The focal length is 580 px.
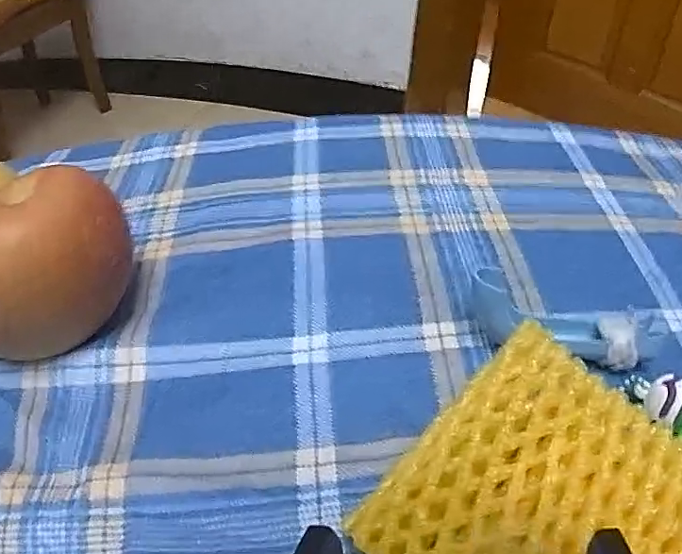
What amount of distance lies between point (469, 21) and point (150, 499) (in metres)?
1.39

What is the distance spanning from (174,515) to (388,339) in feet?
0.31

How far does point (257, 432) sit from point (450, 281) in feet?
0.32

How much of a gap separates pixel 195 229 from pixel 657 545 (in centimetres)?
21.9

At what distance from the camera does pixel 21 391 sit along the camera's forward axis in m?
0.19

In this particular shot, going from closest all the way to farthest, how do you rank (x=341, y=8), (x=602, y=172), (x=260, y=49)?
(x=602, y=172) < (x=341, y=8) < (x=260, y=49)

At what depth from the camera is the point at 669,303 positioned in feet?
0.73

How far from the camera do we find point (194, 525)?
153 millimetres

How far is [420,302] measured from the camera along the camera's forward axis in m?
0.22

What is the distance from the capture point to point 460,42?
4.326 ft

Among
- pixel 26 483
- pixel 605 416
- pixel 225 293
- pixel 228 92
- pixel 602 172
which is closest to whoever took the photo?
pixel 605 416

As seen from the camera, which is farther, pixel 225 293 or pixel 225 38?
pixel 225 38

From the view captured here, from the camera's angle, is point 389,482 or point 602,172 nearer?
point 389,482

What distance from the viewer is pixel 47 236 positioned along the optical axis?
17.4 cm

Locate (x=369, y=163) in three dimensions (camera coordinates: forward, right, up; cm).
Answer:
(29.5, 1.3, 5.8)

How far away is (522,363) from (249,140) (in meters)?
0.22

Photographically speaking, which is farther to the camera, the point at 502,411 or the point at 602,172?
the point at 602,172

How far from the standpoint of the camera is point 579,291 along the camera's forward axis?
22.6 centimetres

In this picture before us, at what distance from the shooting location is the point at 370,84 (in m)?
1.42

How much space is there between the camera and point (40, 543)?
0.15 metres

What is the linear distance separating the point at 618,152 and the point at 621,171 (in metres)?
0.03

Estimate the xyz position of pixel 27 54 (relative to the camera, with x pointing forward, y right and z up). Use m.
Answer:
(1.659, -1.083, 0.785)

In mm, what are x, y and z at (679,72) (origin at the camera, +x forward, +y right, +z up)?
(1254, 822, 574)
